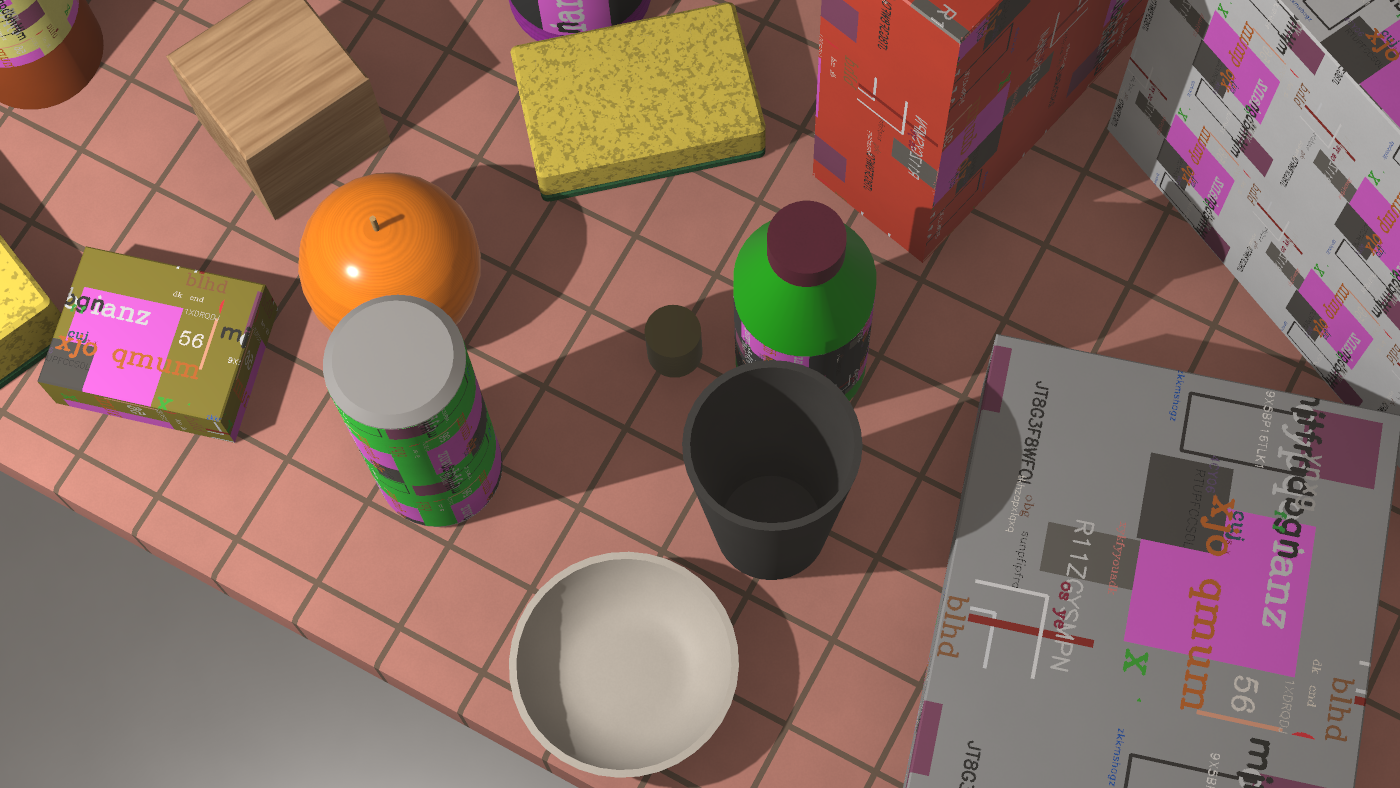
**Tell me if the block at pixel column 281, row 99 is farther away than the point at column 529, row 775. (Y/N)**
N.

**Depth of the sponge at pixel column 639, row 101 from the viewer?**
979 mm.

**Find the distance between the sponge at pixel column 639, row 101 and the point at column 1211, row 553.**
313 mm.

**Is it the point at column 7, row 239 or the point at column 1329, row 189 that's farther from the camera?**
The point at column 7, row 239.

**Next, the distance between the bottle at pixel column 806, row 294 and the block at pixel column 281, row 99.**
249 mm.

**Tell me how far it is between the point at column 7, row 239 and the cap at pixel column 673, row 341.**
303 mm.

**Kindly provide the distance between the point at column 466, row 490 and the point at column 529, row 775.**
883 mm.

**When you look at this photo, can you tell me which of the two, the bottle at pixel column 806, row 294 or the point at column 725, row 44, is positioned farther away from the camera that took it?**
The point at column 725, row 44.

